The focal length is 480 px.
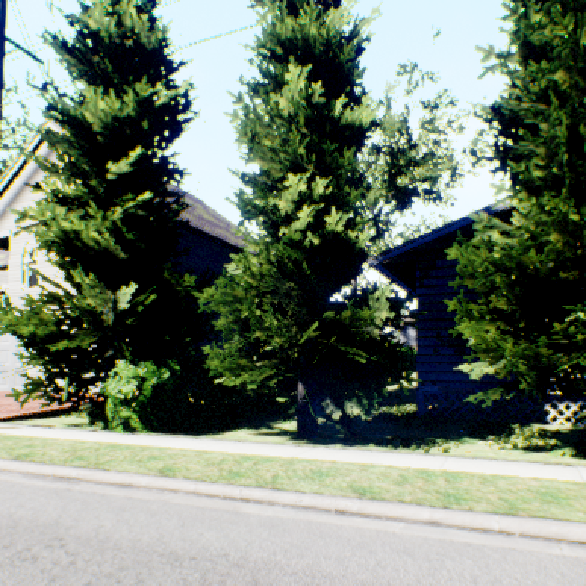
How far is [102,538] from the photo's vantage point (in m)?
3.96

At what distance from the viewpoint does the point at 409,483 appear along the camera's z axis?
5.42 m

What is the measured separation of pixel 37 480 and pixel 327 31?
9.69 metres

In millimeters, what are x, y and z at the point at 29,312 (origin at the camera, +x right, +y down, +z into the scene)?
(-6270, 565, 12064)

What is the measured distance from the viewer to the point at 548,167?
27.6 ft

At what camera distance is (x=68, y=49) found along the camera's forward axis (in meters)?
12.9

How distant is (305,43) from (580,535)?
32.2ft

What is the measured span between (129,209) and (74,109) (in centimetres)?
315

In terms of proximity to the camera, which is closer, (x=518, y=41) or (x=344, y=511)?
(x=344, y=511)

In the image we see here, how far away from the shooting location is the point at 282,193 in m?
9.55

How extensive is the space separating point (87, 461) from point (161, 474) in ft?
5.26

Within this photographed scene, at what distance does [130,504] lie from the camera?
16.4ft

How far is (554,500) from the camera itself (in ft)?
15.3

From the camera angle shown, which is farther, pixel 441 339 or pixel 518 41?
pixel 441 339

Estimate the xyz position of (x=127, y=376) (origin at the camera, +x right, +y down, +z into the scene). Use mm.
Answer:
(-3418, 1808, 10241)

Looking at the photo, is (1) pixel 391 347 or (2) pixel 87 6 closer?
(1) pixel 391 347

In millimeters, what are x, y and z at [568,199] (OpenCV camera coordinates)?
(4382, -1443, 7612)

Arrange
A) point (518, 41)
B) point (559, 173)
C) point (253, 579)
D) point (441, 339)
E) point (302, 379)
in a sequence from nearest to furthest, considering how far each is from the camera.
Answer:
point (253, 579)
point (559, 173)
point (518, 41)
point (302, 379)
point (441, 339)

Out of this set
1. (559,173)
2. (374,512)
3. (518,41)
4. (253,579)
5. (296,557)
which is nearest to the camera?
(253,579)

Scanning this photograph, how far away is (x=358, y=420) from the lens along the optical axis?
12.5 meters

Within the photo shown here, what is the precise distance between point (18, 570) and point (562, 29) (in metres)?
9.40

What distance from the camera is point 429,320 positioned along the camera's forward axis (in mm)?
12844

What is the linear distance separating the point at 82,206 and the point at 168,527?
33.2 ft
